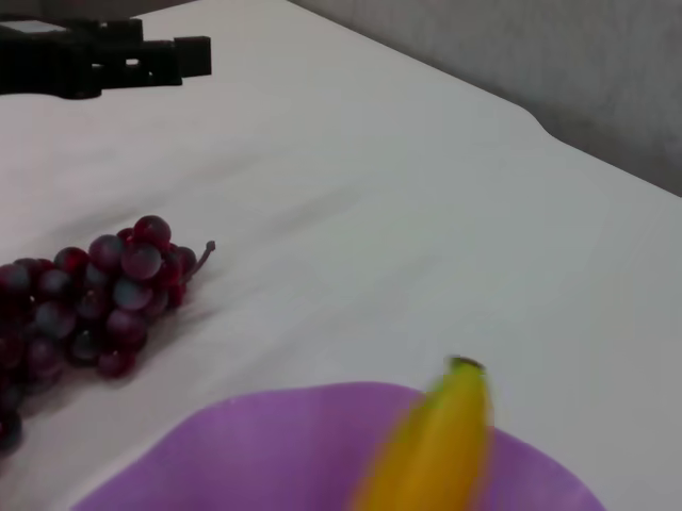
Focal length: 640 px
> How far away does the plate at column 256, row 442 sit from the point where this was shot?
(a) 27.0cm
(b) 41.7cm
(a) 27.0cm
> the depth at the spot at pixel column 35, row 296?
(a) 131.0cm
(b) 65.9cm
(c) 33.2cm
(c) 33.2cm
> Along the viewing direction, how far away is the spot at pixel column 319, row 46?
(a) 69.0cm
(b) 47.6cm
(a) 69.0cm
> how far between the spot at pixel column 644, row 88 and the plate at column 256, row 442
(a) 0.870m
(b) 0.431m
(b) 0.431m
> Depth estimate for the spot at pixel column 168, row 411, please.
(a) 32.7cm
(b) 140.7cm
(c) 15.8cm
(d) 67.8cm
(a) 32.7cm
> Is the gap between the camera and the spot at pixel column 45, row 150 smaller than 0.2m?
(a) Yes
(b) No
(b) No
